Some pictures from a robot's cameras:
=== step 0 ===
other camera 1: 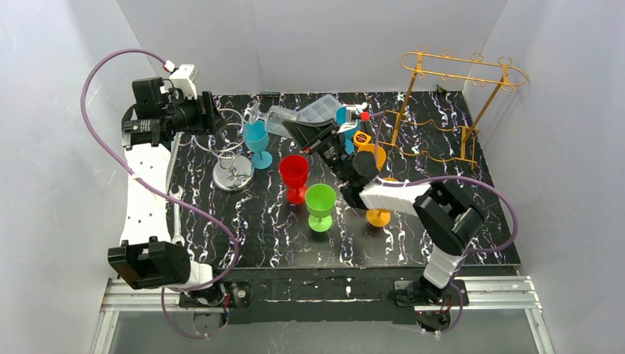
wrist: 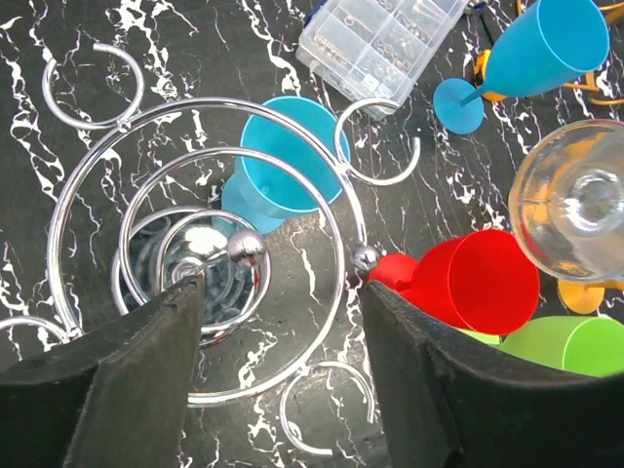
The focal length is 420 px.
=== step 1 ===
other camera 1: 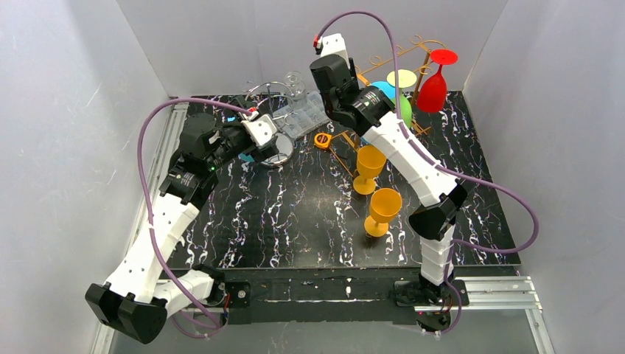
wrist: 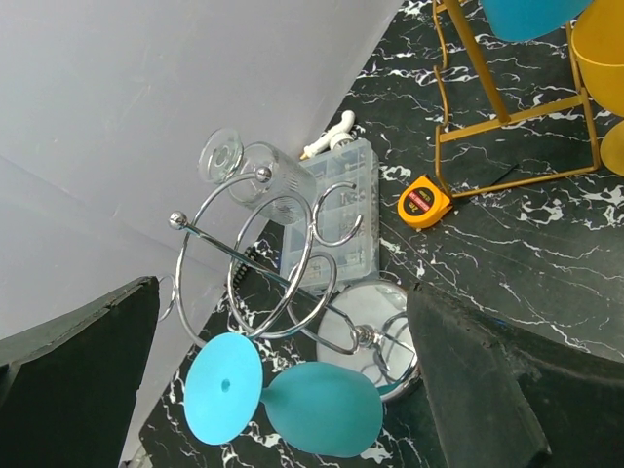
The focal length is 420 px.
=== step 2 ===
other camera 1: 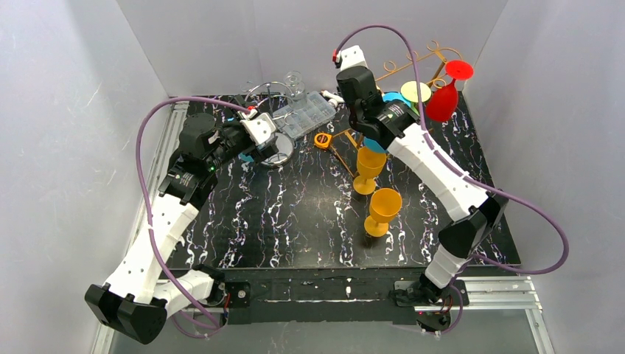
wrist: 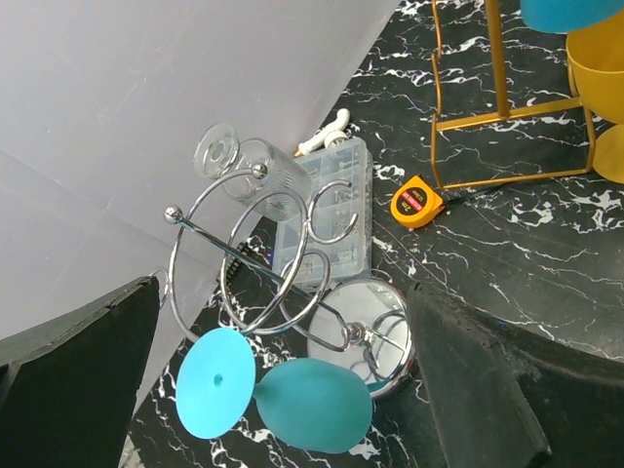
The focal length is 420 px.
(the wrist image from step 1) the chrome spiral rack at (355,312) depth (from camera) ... 0.518 meters
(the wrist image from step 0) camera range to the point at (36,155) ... 0.396 meters
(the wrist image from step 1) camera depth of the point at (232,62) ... 0.586 meters
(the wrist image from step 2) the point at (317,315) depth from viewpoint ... 0.539 meters
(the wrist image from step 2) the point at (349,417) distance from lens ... 0.362 meters
